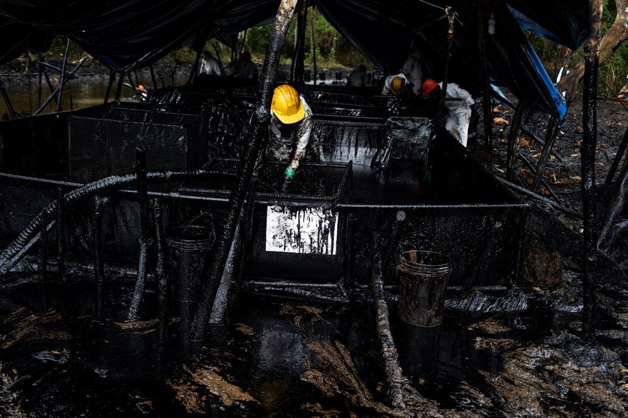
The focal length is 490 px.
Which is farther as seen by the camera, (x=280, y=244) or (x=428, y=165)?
(x=428, y=165)

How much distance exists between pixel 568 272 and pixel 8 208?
7.17 metres

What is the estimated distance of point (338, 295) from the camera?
5594 mm

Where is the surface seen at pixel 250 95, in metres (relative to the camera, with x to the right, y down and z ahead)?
(-1.48, -2.65, 11.51)

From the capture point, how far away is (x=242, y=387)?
404 cm

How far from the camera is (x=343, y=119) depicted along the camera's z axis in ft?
34.0

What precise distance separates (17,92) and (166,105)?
16.0 metres

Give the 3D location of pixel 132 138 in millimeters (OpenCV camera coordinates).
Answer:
(-2171, -850, 5922)

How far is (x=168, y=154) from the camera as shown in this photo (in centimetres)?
596

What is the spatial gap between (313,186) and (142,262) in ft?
8.40

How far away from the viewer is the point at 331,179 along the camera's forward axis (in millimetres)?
6785

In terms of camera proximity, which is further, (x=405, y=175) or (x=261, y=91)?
(x=405, y=175)

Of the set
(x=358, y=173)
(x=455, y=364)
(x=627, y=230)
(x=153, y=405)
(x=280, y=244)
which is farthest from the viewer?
(x=358, y=173)

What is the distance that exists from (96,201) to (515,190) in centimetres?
585

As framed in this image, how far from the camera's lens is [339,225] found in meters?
5.45

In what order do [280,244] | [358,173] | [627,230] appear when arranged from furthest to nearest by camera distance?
[358,173] > [627,230] > [280,244]

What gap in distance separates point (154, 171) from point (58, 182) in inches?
44.2

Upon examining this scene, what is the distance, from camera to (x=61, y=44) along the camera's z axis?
30766 millimetres

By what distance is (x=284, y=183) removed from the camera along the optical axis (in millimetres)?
6379

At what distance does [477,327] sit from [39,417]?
13.4 feet

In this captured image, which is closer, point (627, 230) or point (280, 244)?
point (280, 244)

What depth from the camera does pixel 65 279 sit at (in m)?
5.57

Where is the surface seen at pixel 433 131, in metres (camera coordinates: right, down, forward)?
(2.43, -1.57, 10.06)
